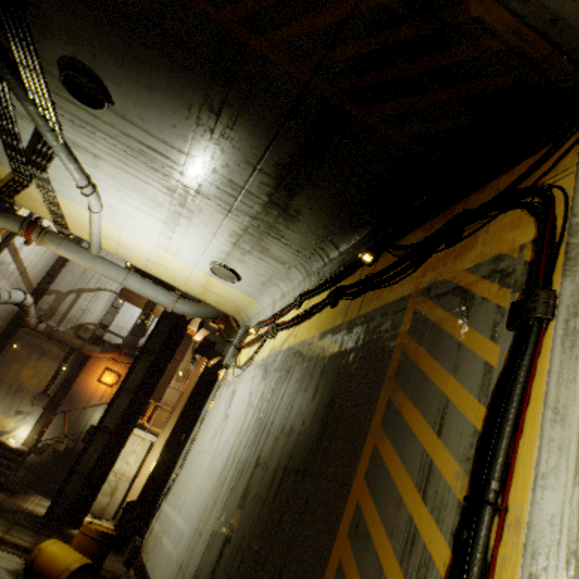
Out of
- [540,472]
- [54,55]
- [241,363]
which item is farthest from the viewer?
[241,363]

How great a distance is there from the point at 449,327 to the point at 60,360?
923 inches

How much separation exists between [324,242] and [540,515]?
21.4 feet

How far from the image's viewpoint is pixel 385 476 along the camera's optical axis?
13.5 feet

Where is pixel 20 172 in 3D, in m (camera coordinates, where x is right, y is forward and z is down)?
(-6.13, 11.25, -2.73)

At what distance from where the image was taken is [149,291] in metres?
14.4

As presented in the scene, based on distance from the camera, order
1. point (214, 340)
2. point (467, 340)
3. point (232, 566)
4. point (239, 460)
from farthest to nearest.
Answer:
point (214, 340)
point (239, 460)
point (232, 566)
point (467, 340)

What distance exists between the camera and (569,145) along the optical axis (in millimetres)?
3872

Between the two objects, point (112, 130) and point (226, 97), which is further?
point (112, 130)

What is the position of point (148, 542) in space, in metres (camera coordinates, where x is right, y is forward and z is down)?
(-3.15, 11.67, 5.70)

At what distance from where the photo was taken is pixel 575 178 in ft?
11.7

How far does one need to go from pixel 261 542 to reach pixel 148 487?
13.9 m

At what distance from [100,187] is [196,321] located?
8.42 m

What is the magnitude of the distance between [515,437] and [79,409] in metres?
24.1

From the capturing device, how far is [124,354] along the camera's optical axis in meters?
25.0

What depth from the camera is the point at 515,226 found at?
4059 mm

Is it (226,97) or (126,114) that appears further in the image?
(126,114)

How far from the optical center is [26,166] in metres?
10.8

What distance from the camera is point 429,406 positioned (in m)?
4.01

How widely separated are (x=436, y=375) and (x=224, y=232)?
22.1 ft

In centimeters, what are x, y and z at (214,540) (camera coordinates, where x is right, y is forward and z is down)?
(-107, 743, 365)

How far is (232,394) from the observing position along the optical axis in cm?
1145

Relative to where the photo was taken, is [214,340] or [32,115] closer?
[32,115]
